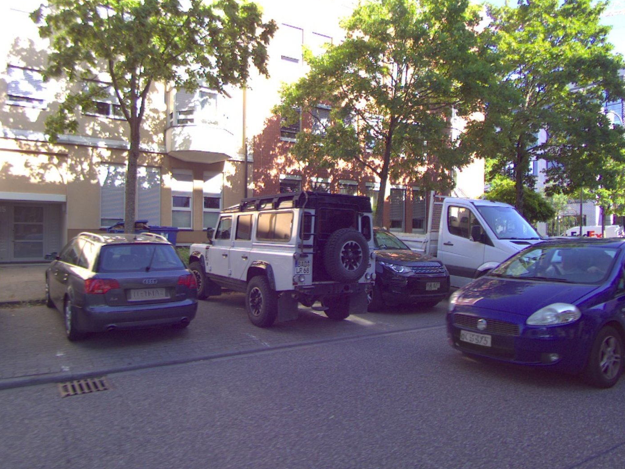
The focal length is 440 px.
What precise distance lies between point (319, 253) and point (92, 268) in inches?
121

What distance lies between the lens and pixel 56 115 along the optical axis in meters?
12.0

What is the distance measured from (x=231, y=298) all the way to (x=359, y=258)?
3.57m

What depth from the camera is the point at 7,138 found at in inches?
559

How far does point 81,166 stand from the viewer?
15537 millimetres

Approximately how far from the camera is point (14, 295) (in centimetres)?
821

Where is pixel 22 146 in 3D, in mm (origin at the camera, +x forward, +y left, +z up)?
(14447, 10061, 2915)

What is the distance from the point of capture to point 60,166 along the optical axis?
1525 centimetres

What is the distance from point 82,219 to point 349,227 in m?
12.6

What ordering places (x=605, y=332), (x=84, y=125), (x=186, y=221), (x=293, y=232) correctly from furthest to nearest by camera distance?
(x=186, y=221), (x=84, y=125), (x=293, y=232), (x=605, y=332)

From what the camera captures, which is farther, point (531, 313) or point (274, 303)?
point (274, 303)

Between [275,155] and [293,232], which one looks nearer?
[293,232]

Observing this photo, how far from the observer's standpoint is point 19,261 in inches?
624

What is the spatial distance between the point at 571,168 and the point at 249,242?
2298 cm

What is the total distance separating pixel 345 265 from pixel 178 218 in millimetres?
12924

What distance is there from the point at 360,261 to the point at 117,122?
43.7 feet

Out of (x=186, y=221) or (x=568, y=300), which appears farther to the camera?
(x=186, y=221)

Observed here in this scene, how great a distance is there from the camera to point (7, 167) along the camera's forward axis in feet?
46.9

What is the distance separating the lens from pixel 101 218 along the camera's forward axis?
16.2 m

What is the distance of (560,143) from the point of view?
25.1 metres

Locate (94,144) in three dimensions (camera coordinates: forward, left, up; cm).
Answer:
(1579, 816, 322)

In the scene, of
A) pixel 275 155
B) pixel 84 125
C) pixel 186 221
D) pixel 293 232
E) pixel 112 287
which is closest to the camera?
pixel 112 287

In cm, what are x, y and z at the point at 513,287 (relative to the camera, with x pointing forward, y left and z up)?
(558, -241, -62)
